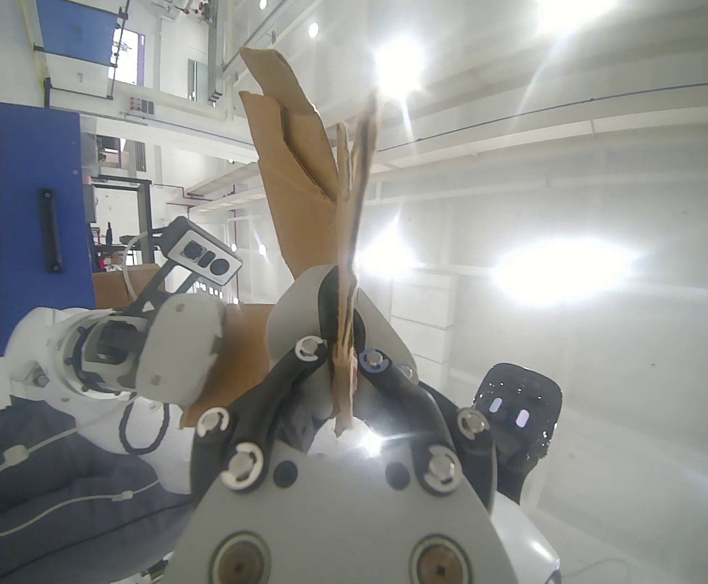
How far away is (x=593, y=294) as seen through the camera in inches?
121.93

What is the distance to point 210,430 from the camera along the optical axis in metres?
0.068

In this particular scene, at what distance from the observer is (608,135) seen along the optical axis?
10.255 feet

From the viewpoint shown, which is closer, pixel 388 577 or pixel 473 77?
pixel 388 577

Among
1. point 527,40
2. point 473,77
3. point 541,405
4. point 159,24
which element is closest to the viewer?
point 541,405

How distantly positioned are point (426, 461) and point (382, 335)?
4.6 centimetres

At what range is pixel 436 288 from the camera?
15.722ft

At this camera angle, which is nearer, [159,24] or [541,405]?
[541,405]

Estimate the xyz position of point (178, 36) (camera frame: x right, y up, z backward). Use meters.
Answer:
(-3.217, 4.964, -4.703)

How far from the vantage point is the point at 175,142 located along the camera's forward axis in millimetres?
4736

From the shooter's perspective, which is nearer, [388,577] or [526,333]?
[388,577]

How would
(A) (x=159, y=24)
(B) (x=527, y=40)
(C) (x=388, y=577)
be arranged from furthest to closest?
(A) (x=159, y=24) → (B) (x=527, y=40) → (C) (x=388, y=577)

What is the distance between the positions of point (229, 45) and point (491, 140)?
16.740 feet

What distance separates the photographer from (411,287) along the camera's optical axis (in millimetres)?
5153

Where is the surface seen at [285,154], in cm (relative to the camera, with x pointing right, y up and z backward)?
(-3.0, 7.0, -13.4)

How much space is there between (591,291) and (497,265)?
1.204 m

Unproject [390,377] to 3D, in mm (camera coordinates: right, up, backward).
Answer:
(14, -26, -80)

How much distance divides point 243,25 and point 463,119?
4411 millimetres

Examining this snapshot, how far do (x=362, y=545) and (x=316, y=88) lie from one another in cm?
602.0

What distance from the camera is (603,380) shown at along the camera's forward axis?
2948 mm

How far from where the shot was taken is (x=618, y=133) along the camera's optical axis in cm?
303.5

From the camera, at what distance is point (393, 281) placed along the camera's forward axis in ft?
17.913

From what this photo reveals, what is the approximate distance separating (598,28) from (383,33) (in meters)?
2.764
